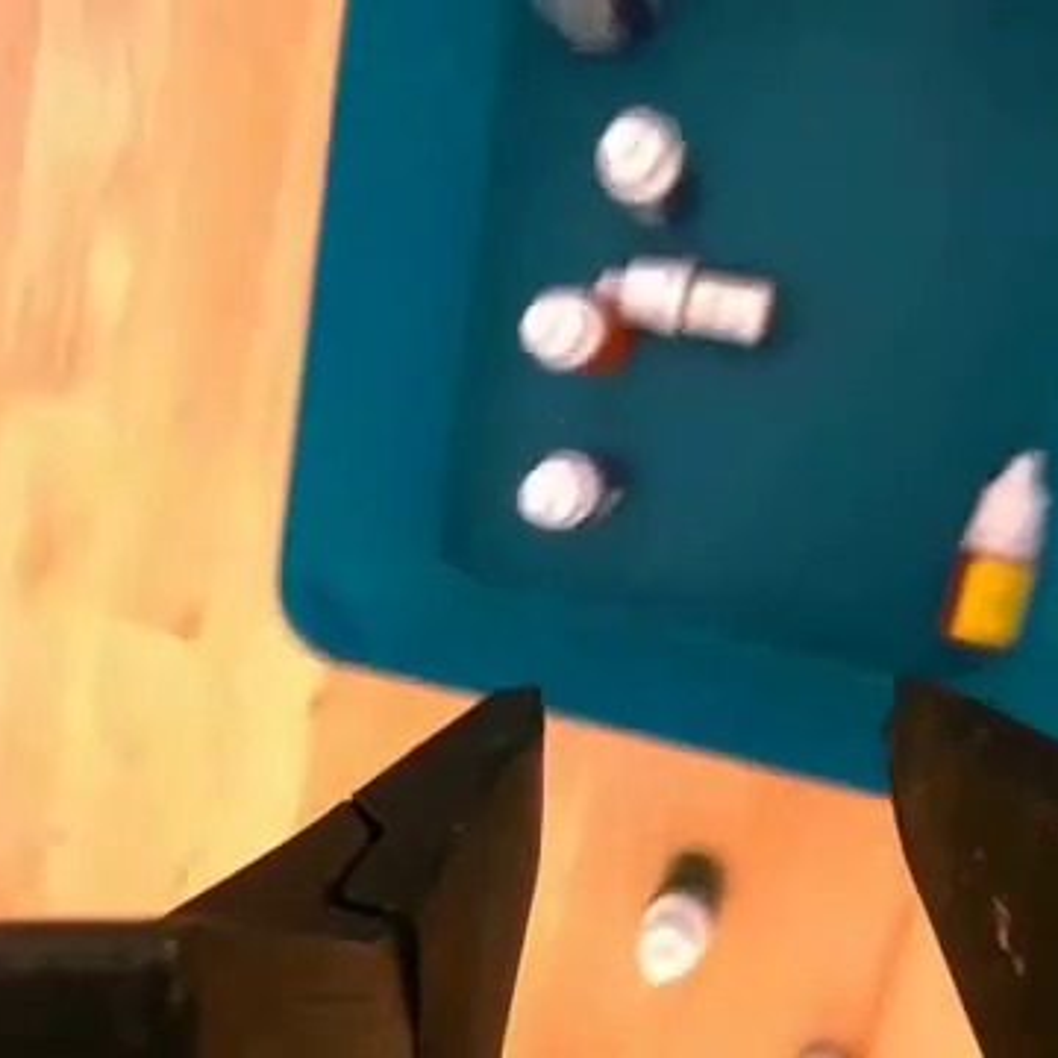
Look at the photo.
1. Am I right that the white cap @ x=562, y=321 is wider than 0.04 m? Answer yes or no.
No
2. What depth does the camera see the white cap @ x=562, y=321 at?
Around 0.235 m
